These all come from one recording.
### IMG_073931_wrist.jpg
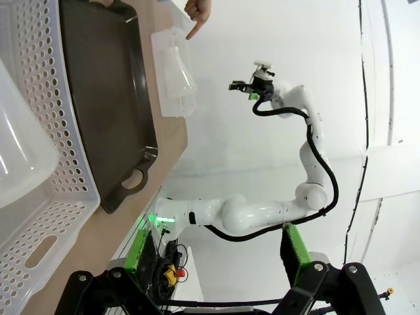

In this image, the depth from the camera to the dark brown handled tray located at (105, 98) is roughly 408 mm.
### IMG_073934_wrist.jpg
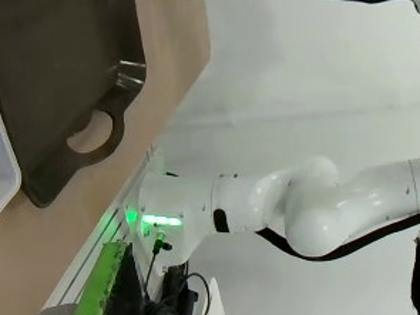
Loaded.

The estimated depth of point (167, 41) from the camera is 775 mm.
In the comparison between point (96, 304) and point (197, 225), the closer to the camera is point (96, 304).
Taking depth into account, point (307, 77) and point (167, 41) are 1064 mm apart.
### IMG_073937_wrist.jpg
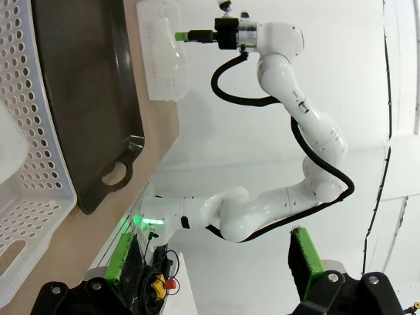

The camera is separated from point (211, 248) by 1979 mm.
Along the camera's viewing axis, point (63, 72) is 349 mm out.
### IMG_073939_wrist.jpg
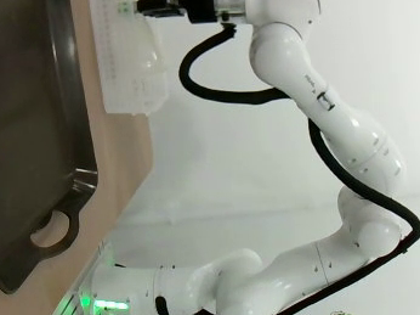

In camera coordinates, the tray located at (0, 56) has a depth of 411 mm.
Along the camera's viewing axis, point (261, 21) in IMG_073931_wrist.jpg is 1392 mm out.
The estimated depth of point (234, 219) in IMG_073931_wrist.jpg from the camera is 913 mm.
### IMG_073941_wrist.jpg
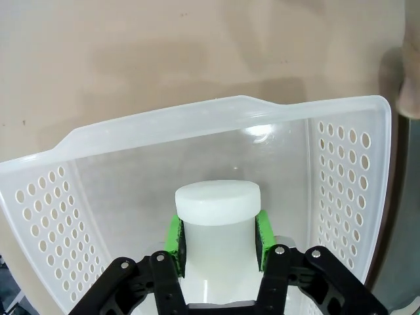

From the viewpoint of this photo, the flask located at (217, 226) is 124 mm away.
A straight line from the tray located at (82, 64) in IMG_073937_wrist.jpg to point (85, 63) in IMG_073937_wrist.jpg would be 7 mm long.
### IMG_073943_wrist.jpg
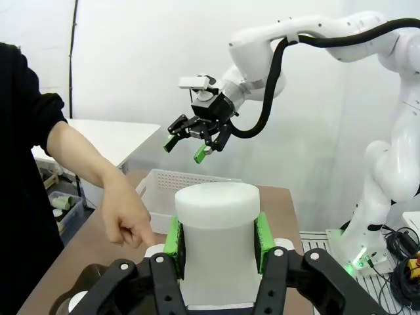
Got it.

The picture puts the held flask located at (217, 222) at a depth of 122 mm.
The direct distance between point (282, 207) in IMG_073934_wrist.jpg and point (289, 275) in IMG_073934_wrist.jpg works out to 1112 mm.
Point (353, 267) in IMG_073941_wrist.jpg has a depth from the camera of 126 mm.
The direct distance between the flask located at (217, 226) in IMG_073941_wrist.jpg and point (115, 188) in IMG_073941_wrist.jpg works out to 89 mm.
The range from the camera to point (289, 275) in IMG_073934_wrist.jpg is 2024 mm.
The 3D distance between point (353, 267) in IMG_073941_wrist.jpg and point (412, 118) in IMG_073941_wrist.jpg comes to 140 mm.
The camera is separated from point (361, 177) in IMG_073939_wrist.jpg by 773 mm.
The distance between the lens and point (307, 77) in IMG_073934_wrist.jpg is 1755 mm.
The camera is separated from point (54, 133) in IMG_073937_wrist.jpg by 239 mm.
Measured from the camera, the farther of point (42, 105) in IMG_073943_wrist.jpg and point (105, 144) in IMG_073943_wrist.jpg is point (105, 144) in IMG_073943_wrist.jpg.
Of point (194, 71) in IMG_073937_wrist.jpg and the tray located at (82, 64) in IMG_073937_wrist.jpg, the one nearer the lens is the tray located at (82, 64) in IMG_073937_wrist.jpg.
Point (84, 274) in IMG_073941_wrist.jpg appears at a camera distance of 150 mm.
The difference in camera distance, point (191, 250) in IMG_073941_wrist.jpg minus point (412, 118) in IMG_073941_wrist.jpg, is -24 mm.
